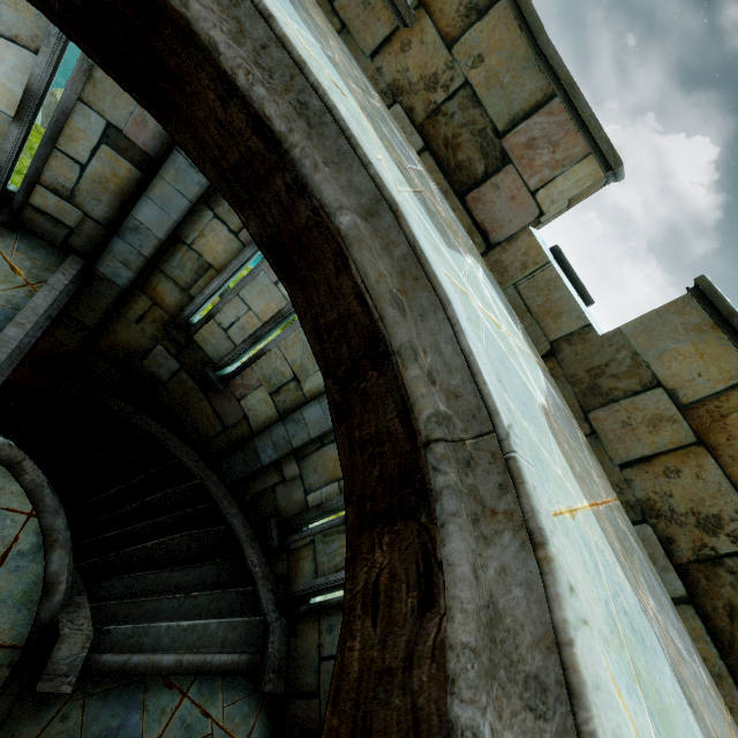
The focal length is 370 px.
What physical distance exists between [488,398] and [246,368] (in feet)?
16.6

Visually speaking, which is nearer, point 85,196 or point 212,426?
point 85,196

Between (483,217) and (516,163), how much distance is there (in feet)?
1.84

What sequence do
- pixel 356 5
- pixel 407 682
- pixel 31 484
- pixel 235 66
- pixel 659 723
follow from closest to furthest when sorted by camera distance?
1. pixel 407 682
2. pixel 659 723
3. pixel 235 66
4. pixel 356 5
5. pixel 31 484

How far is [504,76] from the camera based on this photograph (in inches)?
138

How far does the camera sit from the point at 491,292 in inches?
125

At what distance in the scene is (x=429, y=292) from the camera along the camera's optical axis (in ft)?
4.91

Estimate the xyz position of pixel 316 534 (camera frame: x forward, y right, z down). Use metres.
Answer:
(5.11, -0.73, 2.29)

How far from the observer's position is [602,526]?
1.97 m

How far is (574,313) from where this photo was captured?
3.63 m

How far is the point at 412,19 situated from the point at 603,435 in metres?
4.18

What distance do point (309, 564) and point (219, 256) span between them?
4384 millimetres

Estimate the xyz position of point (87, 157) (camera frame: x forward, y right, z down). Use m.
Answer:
(4.28, -3.27, -2.46)

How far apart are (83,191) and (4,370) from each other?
2.32m

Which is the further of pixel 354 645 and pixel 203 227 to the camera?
pixel 203 227

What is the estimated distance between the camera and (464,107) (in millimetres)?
3697

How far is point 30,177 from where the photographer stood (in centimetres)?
433

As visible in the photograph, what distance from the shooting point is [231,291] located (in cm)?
531

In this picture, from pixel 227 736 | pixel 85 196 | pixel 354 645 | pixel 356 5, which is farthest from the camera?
pixel 85 196

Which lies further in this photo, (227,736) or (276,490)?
(276,490)

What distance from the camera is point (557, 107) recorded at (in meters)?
3.45

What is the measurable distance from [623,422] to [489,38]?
3700 millimetres

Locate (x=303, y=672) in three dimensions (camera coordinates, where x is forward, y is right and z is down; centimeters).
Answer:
(438, -77, 360)
